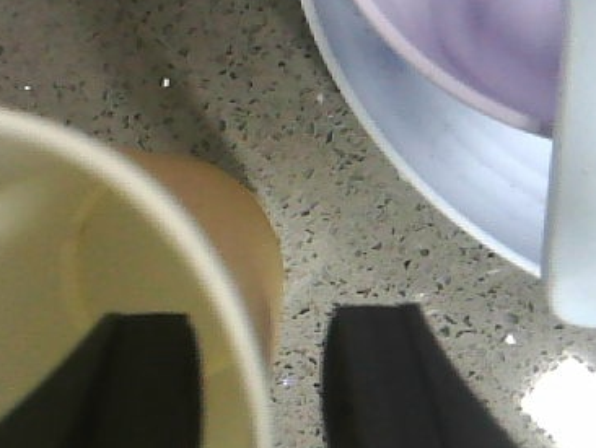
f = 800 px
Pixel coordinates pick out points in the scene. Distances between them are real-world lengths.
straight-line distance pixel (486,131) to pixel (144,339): 13.5 centimeters
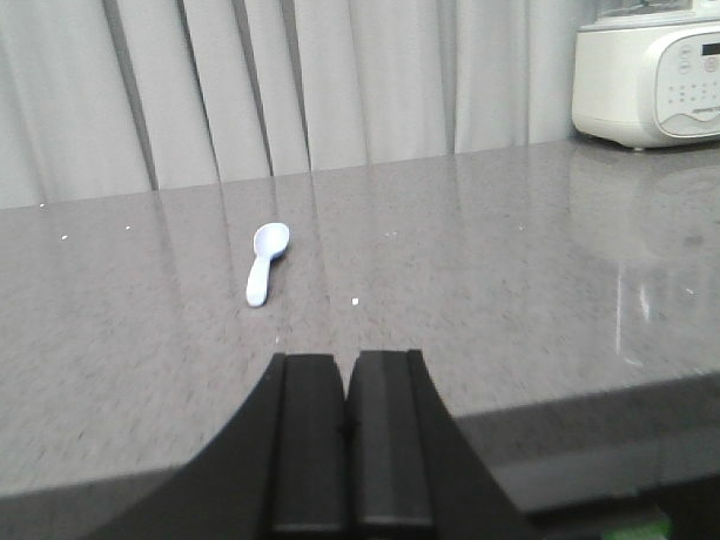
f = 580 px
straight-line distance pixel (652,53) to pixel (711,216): 29.0 centimeters
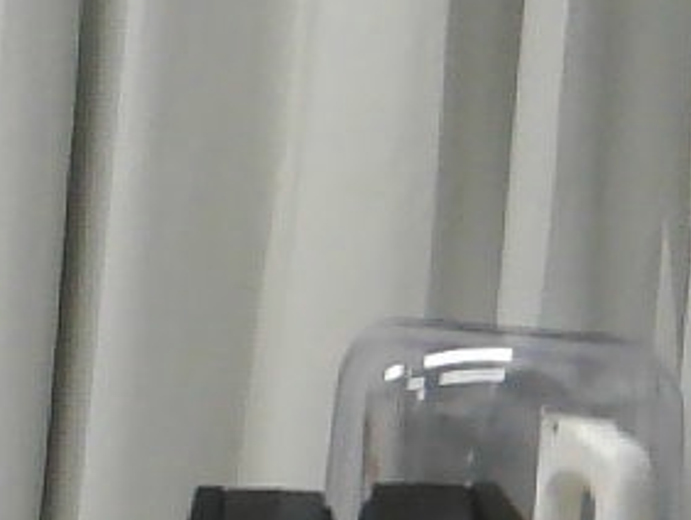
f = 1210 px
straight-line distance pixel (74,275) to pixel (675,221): 40.4 centimeters
